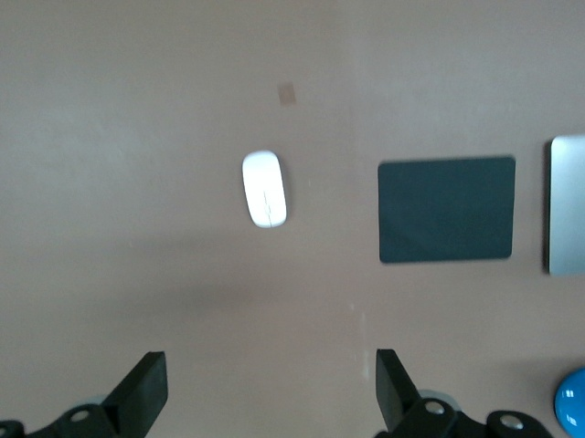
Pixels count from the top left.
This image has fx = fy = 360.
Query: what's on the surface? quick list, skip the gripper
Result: white mouse, dark pad, silver flat object, blue round object
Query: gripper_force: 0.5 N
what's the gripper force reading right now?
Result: 0.5 N
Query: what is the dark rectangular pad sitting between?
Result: It's between the white mouse on its left and the silver flat object on its right.
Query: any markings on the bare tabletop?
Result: Yes, there's a small brownish square mark near the top and some faint smudges.
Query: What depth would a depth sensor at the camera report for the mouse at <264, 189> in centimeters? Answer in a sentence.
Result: The camera is 54.6 centimetres from the mouse at <264, 189>.
